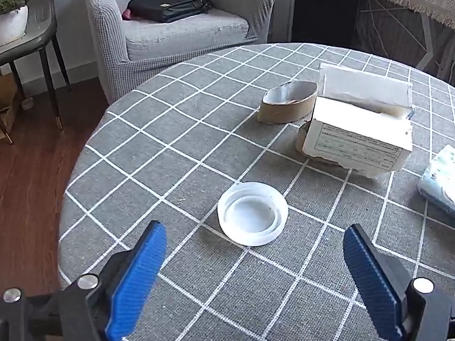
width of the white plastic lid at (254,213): 0.039 metres
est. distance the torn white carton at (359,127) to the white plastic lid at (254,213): 0.089 metres
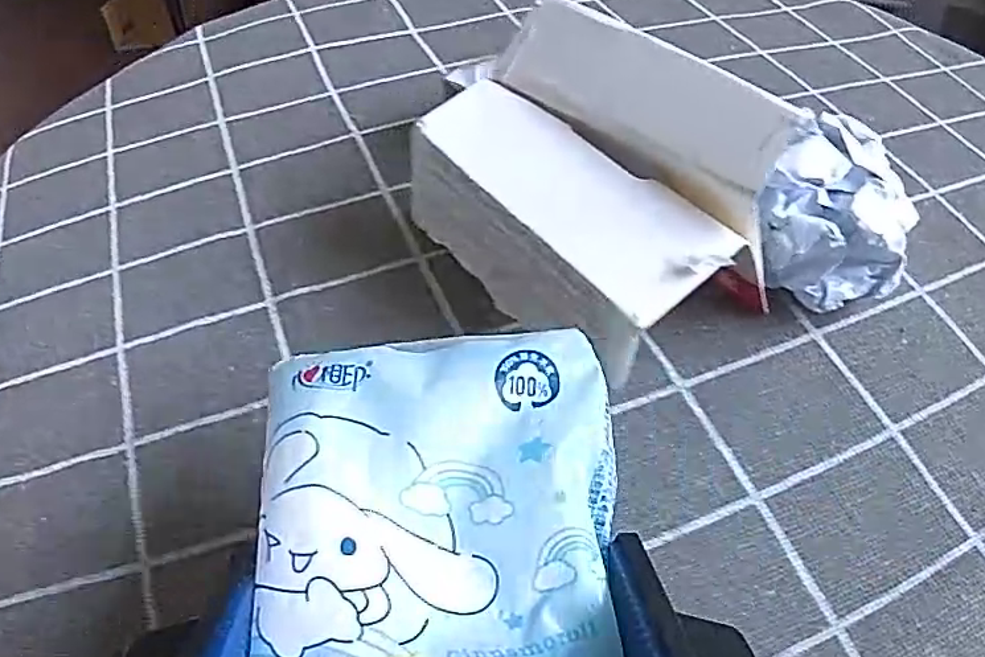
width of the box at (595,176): 0.080 metres
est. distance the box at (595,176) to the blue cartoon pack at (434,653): 0.108 metres
